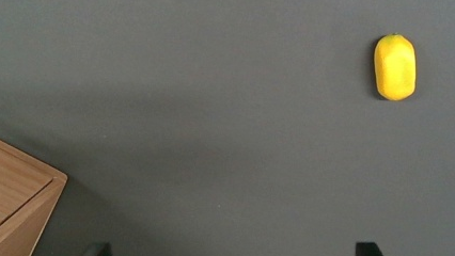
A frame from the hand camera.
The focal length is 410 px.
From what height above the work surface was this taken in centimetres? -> 52.2 centimeters
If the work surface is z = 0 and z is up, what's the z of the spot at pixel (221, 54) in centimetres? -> 0.0 centimeters
